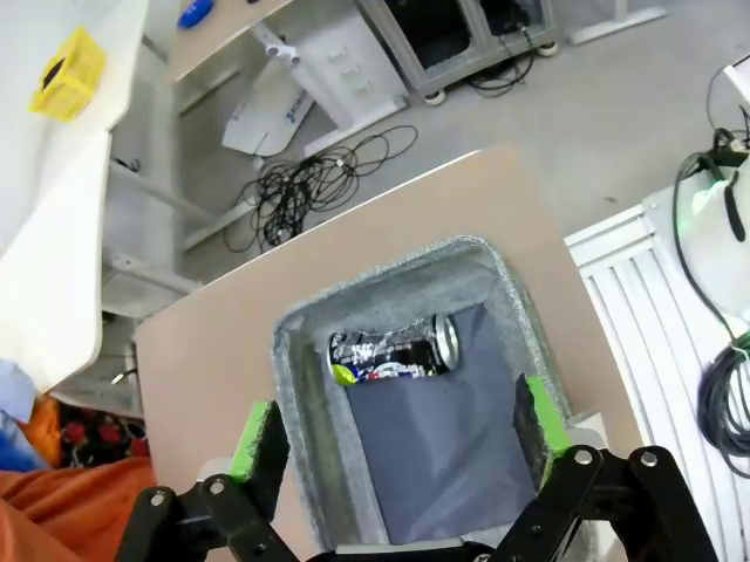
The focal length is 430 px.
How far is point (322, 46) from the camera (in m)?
1.287
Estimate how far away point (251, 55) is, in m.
2.162
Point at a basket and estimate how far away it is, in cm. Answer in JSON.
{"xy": [72, 76], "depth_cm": 106.5}
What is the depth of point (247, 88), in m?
2.078
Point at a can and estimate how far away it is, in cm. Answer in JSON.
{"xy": [417, 350], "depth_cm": 38.3}
